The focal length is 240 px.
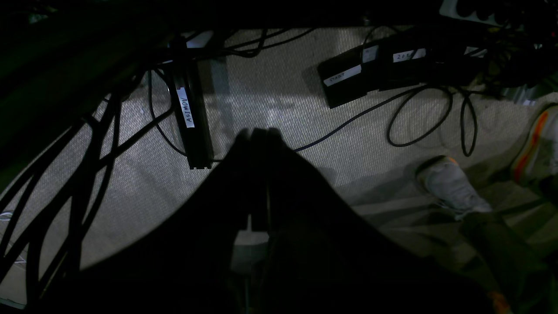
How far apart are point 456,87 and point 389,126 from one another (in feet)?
0.586

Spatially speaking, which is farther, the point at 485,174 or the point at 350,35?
the point at 485,174

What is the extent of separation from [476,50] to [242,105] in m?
0.525

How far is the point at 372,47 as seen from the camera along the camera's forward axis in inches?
20.29

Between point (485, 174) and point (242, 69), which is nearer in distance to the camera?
point (242, 69)

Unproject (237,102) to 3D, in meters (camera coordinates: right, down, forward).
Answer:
(-0.090, -0.132, 0.567)

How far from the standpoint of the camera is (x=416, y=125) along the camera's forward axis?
2.091ft

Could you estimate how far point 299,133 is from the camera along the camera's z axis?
62.9cm

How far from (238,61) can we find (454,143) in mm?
632

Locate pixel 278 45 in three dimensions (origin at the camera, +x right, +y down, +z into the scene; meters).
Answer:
(0.006, -0.239, 0.507)

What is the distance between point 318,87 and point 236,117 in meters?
0.208

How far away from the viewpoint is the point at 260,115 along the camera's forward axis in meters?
0.591

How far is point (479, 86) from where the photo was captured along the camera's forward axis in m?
0.583

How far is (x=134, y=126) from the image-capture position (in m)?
0.543

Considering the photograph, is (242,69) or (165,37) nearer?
(165,37)

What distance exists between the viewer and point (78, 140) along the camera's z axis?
1.753ft

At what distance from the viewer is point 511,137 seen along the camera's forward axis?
674 mm

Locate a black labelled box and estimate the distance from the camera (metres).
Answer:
(189, 118), 0.501 metres
